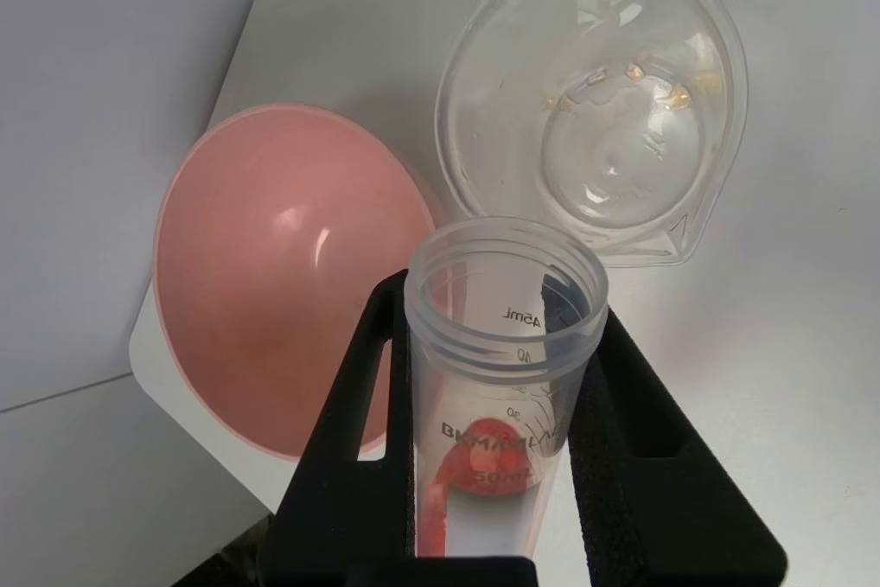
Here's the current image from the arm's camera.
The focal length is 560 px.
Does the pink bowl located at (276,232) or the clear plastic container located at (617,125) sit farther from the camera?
Looks like the pink bowl.
